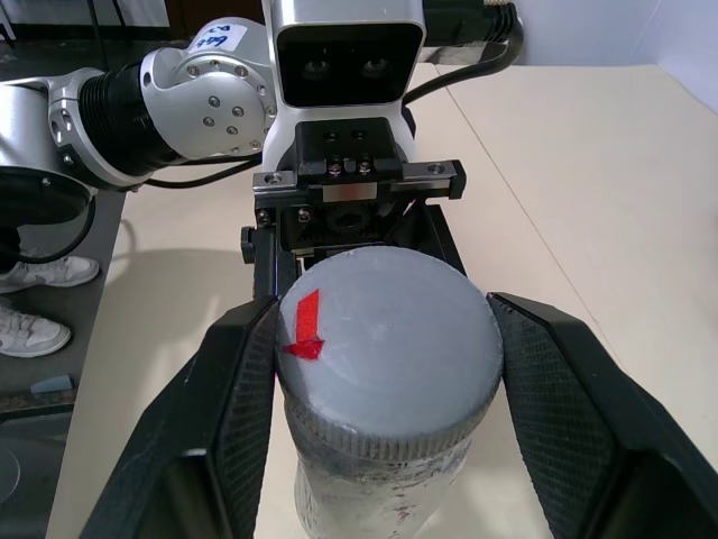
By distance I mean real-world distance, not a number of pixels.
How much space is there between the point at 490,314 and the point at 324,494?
0.194 feet

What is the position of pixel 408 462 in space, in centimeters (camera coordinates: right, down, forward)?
(1.1, 3.6, 7.9)

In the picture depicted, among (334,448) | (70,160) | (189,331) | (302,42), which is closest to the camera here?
(334,448)

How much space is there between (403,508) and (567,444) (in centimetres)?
5.0

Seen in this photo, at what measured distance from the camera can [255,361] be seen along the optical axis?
0.260 feet

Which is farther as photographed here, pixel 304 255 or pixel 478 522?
pixel 478 522

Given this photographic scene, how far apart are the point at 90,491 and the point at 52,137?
0.661 ft

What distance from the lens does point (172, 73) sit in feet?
0.69

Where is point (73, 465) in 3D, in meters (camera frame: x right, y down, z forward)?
(-0.163, 0.122, 0.259)

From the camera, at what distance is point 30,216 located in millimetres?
251

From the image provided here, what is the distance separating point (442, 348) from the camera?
8.8 cm

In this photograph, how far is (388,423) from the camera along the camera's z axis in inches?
3.05

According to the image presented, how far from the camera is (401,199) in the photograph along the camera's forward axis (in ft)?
0.49

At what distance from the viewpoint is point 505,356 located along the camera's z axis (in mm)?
96

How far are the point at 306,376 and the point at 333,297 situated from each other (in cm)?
1.9

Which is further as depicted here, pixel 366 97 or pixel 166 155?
pixel 166 155

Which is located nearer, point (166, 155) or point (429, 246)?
point (429, 246)

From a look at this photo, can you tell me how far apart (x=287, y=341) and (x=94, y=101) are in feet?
0.65

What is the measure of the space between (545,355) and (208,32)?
0.21 meters

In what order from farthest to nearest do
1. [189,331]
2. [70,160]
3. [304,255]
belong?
[189,331]
[70,160]
[304,255]

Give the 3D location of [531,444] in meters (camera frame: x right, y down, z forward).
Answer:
(0.035, 0.035, 0.082)

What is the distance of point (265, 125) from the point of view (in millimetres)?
222

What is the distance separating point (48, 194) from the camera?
0.787 ft
